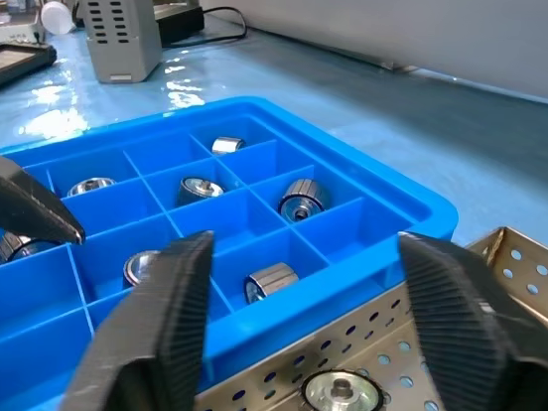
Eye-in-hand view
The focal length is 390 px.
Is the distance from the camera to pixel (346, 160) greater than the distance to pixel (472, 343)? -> yes
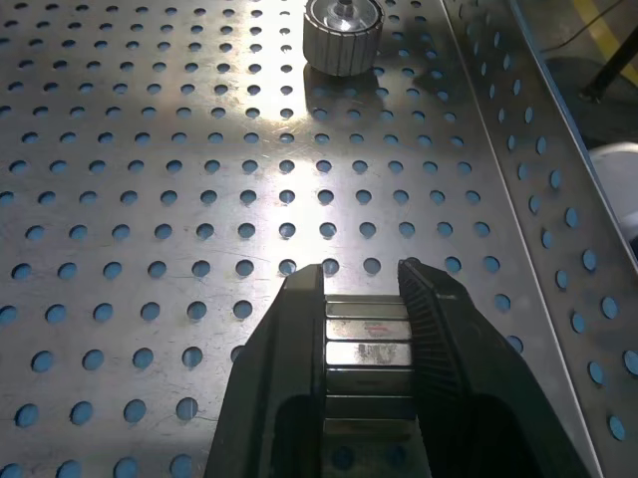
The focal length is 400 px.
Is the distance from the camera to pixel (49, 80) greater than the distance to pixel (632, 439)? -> yes
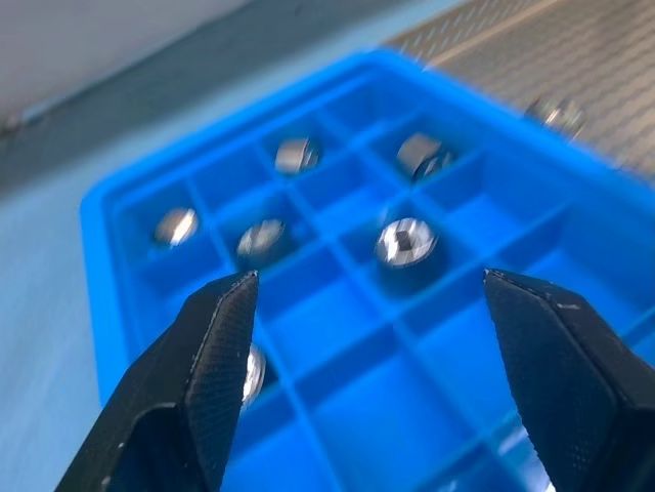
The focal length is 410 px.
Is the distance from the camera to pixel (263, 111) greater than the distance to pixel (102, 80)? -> no
